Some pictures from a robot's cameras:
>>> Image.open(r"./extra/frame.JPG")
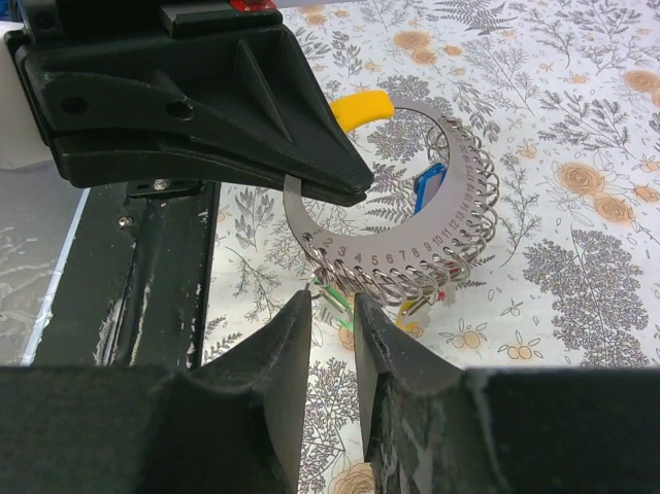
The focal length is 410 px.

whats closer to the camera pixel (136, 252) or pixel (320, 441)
pixel (320, 441)

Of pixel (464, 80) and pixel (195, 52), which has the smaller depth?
pixel (195, 52)

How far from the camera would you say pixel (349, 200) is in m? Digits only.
0.176

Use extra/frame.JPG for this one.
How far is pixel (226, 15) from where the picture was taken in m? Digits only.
0.157

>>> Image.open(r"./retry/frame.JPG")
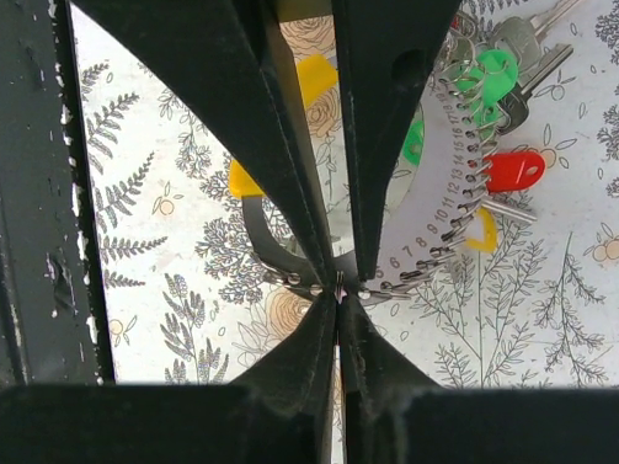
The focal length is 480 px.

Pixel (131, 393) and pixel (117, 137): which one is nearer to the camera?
pixel (131, 393)

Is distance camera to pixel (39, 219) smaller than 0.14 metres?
No.

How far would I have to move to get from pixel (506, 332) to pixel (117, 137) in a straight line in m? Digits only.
0.225

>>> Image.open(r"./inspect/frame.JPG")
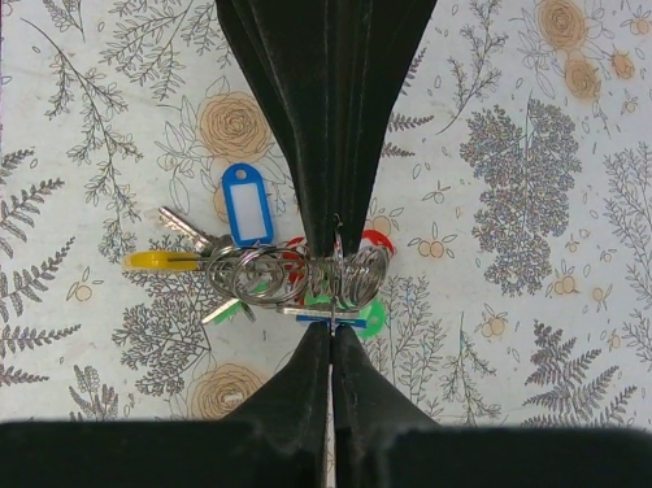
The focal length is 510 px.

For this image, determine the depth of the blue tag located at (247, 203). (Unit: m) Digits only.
0.271

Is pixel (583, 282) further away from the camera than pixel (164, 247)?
Yes.

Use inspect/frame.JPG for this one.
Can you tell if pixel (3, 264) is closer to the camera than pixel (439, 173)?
Yes.

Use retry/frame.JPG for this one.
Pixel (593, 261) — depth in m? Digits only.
0.240

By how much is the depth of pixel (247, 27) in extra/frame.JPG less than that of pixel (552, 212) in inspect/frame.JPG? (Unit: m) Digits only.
0.161

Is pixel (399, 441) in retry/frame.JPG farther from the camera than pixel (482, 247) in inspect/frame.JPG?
No.

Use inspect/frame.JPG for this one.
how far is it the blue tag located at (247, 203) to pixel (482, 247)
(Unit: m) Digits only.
0.144

